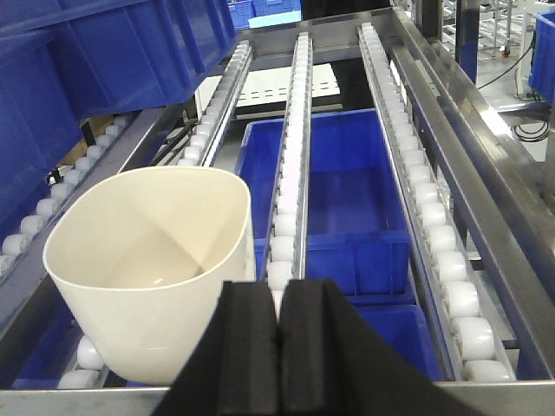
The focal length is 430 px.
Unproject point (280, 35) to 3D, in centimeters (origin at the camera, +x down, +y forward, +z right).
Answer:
(-36.0, 98.5, 0.3)

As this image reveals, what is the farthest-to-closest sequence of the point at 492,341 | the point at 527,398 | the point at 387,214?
1. the point at 387,214
2. the point at 492,341
3. the point at 527,398

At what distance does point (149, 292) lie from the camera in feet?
0.78

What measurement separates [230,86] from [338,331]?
2.473 feet

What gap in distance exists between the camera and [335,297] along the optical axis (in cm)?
10.3

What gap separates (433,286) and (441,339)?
0.140 ft

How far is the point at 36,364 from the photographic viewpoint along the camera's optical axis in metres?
0.38

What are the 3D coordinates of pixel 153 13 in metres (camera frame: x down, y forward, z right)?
(-0.258, 0.617, -0.180)

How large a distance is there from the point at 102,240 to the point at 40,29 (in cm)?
45.2

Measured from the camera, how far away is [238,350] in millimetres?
85

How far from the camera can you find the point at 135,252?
0.36m

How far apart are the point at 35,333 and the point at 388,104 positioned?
1.647ft

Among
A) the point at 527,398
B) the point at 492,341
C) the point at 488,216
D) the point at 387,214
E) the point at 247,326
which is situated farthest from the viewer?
the point at 387,214

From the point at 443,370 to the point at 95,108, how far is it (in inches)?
24.51

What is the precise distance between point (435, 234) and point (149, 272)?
251mm

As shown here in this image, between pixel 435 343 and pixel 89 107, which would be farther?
pixel 89 107

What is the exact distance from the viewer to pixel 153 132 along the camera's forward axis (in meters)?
0.65

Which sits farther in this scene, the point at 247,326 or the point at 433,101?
the point at 433,101

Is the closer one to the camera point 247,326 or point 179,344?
point 247,326

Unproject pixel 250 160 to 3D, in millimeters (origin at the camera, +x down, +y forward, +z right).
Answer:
(-76, 994, -67)

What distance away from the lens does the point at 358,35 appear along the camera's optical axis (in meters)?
0.95

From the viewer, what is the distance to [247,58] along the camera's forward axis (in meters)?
0.92

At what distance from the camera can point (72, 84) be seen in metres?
0.68
